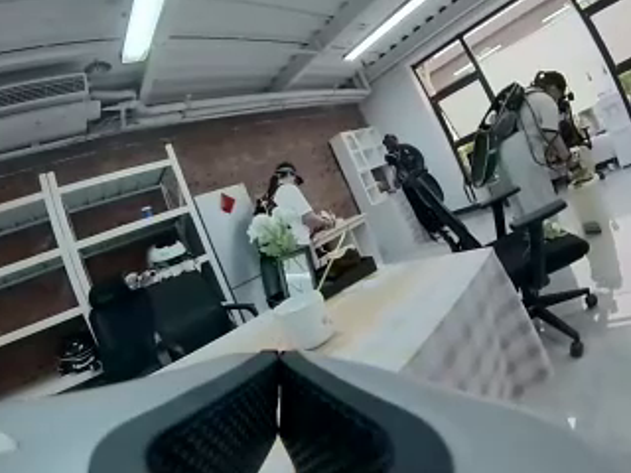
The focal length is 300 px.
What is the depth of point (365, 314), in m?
0.589
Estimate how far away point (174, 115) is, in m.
2.935
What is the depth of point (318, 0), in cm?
259.7
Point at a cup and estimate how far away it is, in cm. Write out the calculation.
Location: (308, 326)
Edges: (282, 332), (327, 311)
Size in the image = sqrt((327 - 282)^2 + (332 - 311)^2) = 50 px
Actual size: about 9.4 cm
Depth = focal length * actual size / size in the image = 300 * 9.4 / 50 = 56.4 cm
